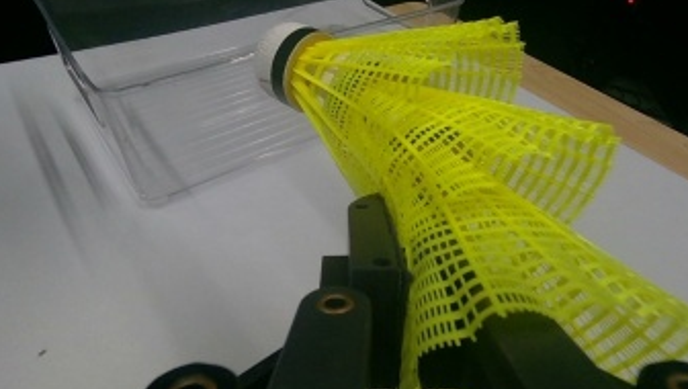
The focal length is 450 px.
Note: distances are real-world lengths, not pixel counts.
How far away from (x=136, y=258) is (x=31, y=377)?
0.068m

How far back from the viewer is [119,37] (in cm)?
34.6

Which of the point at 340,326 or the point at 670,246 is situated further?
the point at 670,246

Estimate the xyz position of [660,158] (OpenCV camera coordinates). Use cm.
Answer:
(25.0, -2.8, 34.3)

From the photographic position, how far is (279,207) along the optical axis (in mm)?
269

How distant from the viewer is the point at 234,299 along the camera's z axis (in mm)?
221

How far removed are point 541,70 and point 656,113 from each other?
142.3 cm

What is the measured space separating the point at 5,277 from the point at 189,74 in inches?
5.37

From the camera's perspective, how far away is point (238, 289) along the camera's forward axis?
0.739ft

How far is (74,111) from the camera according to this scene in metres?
0.329

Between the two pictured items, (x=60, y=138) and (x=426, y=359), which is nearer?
(x=426, y=359)

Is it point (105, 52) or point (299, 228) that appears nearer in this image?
point (299, 228)

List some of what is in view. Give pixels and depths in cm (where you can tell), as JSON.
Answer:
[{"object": "shuttlecock", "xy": [465, 185]}, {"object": "tray", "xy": [115, 123], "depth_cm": 22.3}]

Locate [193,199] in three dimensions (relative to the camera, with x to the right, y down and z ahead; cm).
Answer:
(-9.0, 0.3, 27.0)

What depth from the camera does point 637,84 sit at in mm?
1616

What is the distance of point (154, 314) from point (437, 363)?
0.587 feet

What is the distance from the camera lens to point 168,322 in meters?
0.210

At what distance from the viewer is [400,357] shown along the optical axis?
0.079m
